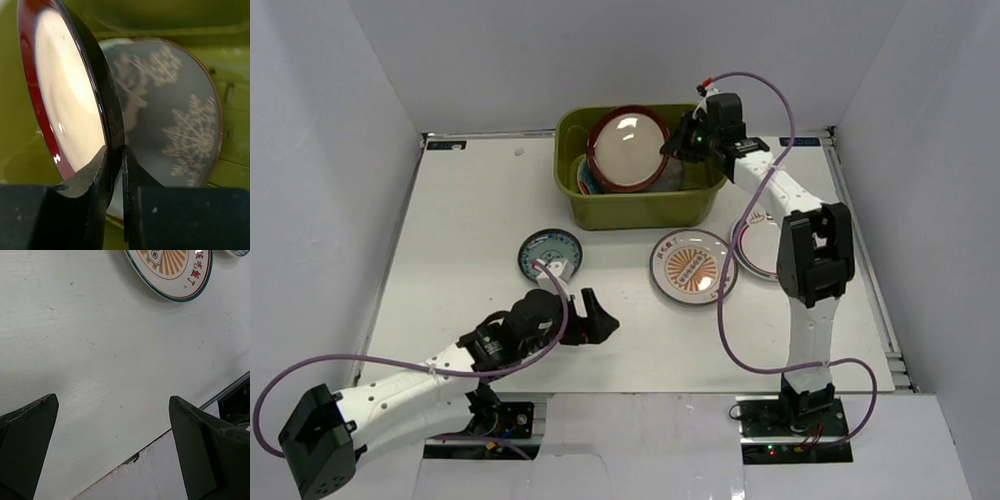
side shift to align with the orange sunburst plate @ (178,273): Right: 9.4 cm.
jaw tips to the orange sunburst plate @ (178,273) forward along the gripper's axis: 23.8 cm.
